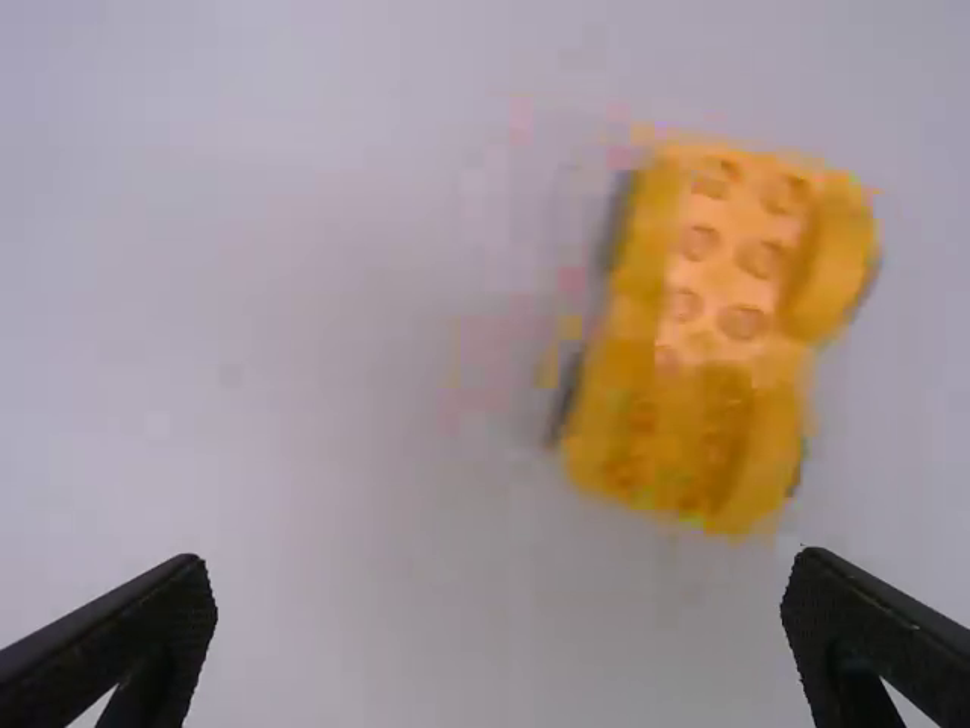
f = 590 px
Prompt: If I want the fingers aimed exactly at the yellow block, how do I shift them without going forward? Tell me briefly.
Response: 4.6 cm to the right and 2.5 cm up to line up with the yellow block.

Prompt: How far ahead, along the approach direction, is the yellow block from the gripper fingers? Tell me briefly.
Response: 4.8 cm along the approach axis.

